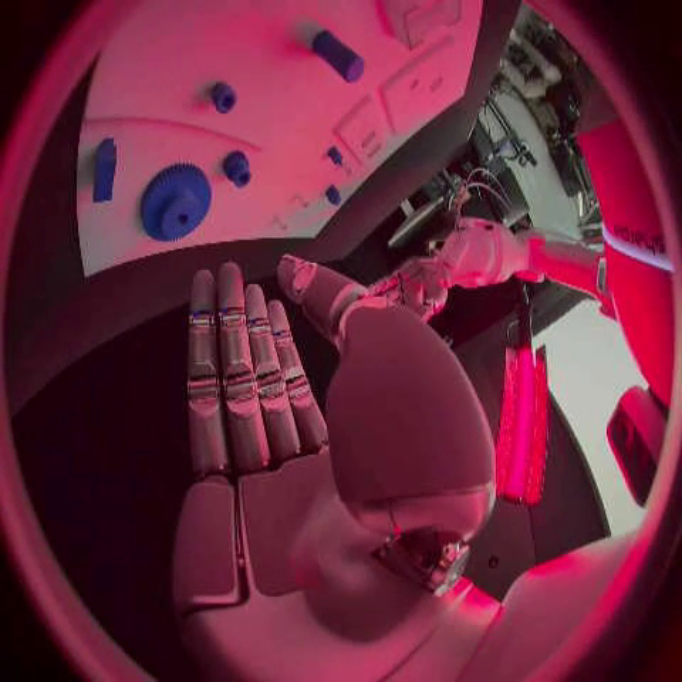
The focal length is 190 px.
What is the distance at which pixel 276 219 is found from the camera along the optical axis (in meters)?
0.26

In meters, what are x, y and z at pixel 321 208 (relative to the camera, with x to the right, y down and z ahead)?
(-0.026, -0.192, 0.318)

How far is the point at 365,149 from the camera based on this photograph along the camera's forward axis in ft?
0.74

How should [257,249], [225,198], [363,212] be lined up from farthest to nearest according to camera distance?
[363,212], [257,249], [225,198]

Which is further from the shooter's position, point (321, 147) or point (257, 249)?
point (257, 249)

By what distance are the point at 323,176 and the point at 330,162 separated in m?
0.02

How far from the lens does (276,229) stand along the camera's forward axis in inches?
10.98

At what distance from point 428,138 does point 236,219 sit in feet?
1.30

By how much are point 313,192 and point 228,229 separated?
0.14 meters

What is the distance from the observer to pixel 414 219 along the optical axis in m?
1.37

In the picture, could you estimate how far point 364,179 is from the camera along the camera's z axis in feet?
1.04

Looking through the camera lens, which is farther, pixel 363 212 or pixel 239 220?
pixel 363 212

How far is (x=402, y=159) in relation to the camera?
1.060ft

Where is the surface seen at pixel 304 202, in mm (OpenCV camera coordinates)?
(-48, -172, 268)

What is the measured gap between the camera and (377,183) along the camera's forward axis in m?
0.37

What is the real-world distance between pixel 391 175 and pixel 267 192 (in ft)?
1.02

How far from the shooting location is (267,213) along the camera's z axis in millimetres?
231

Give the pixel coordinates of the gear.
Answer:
(174, 201)
